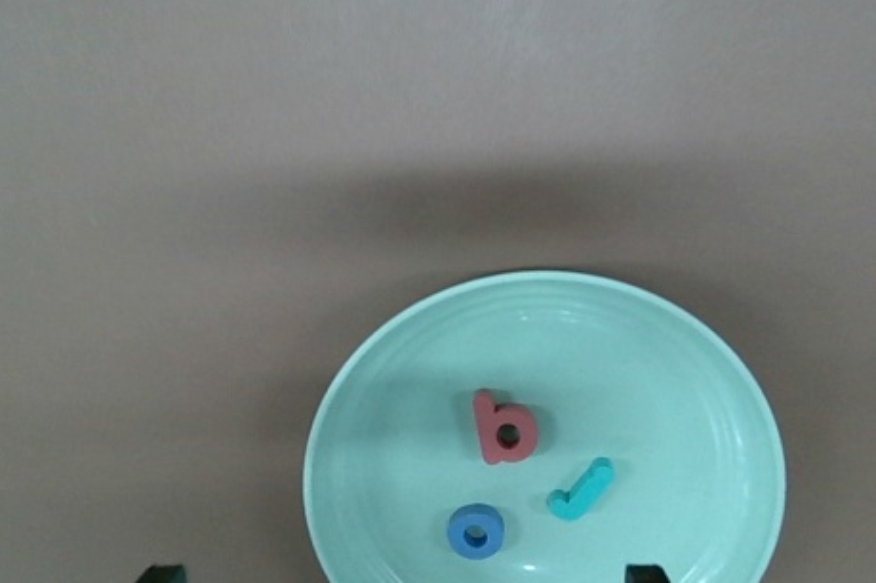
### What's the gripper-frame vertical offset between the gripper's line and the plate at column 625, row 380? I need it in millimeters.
17 up

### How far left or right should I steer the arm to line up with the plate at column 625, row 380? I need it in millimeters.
81 right

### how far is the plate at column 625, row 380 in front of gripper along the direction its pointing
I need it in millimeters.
145

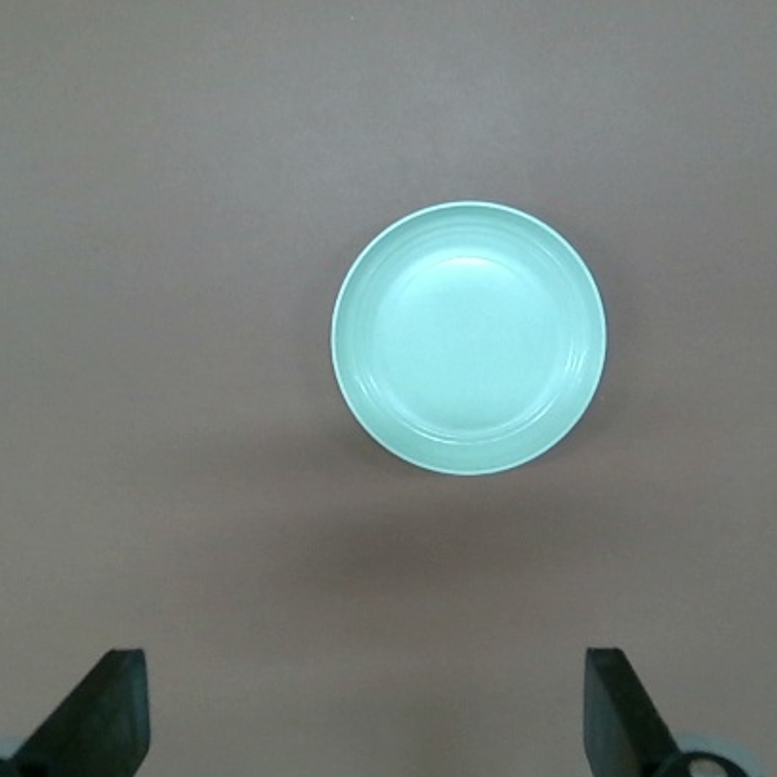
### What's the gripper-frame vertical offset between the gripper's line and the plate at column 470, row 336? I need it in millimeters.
63 up

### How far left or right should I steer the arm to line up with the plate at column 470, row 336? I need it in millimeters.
51 right

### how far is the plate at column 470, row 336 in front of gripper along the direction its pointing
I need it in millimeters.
394

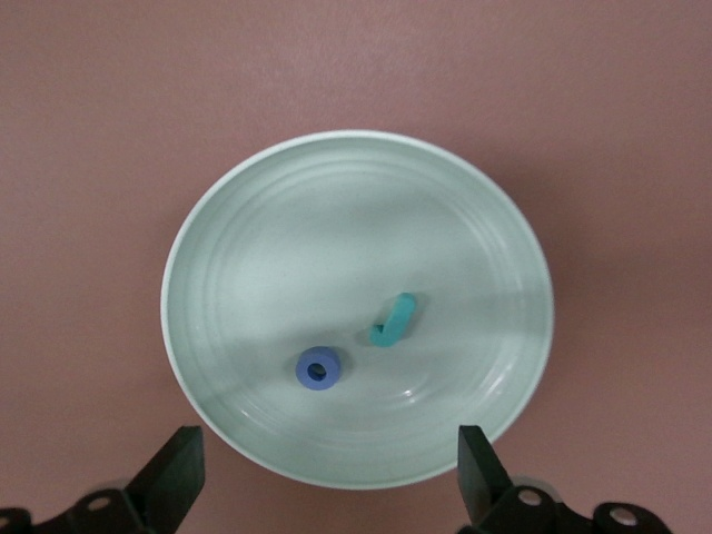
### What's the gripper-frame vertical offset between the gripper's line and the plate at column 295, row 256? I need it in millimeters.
65 up

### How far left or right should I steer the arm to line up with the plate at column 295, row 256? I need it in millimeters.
24 left

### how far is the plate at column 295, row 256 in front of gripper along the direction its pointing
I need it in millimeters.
69

